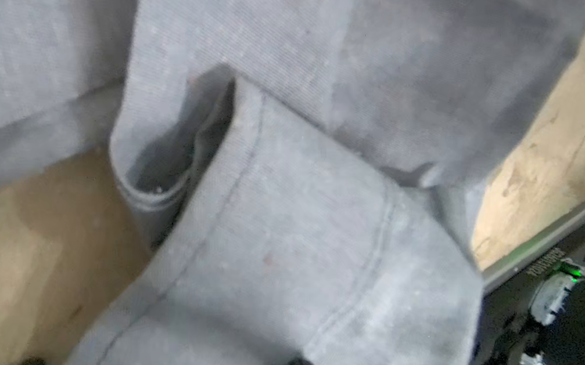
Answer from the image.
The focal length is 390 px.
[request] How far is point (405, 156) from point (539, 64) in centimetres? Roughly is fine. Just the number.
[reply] 4
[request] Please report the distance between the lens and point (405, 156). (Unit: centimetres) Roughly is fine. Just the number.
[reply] 12
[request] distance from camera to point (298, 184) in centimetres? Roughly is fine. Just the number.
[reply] 8
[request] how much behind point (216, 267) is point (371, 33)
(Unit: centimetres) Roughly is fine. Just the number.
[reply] 3
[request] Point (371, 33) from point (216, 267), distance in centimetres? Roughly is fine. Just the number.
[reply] 7
